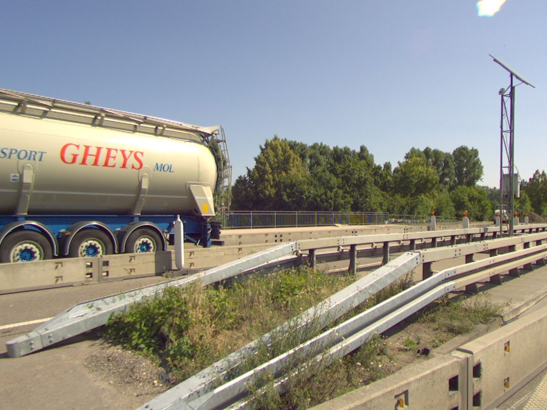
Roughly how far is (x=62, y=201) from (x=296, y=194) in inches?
1291

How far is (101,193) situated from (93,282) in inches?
90.9

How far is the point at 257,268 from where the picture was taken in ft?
22.5

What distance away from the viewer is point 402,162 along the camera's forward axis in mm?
58086

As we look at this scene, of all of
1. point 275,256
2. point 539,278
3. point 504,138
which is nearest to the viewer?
point 275,256

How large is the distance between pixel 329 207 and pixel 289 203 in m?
4.83

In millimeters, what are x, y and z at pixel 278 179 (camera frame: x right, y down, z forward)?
(568, -2810, 46971)

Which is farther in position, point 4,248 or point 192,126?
point 192,126

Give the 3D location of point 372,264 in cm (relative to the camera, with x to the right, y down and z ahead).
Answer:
(251, 144, 1040)

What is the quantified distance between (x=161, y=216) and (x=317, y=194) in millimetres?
29379

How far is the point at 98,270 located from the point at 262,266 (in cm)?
363

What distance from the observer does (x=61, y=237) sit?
29.2ft

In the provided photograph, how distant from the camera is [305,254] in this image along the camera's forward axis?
7763 millimetres

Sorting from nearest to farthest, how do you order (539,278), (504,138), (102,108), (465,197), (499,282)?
(499,282), (539,278), (102,108), (504,138), (465,197)

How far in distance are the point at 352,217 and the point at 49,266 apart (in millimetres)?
33443

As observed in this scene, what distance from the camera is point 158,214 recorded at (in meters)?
11.4

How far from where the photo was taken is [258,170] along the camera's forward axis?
48002 millimetres

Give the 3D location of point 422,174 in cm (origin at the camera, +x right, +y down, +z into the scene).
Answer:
(1901, -373, 5242)

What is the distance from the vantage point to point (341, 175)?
44577mm

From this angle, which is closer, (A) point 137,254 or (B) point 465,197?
(A) point 137,254

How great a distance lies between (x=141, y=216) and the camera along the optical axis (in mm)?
10759

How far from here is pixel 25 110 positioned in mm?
8797

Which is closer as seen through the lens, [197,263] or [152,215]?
[197,263]
